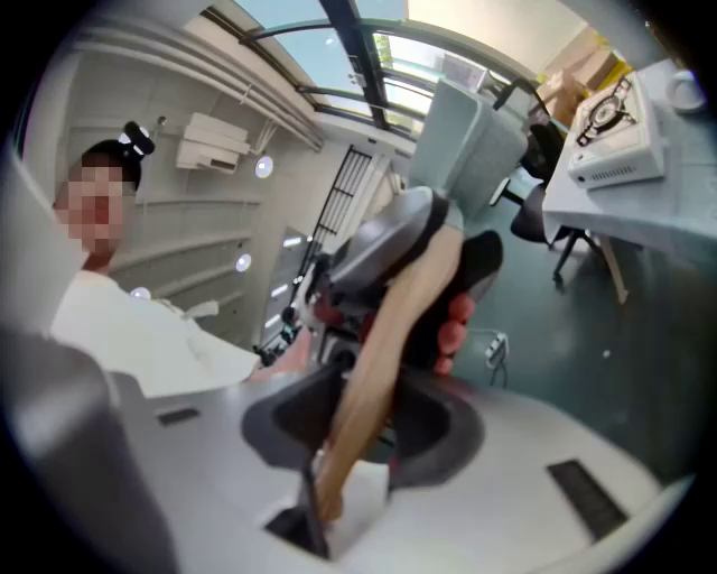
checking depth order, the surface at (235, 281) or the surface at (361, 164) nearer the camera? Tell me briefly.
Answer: The surface at (361, 164).
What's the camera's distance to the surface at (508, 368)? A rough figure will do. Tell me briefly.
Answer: Looks like 0.8 m.
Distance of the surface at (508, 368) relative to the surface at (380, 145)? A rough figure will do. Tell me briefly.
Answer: It comes to 4.8 m.
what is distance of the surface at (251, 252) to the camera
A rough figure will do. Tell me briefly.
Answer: 6.3 m or so.
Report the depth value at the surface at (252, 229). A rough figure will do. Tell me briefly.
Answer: Around 5.9 m.
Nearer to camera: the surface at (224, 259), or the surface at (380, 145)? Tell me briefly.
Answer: the surface at (380, 145)
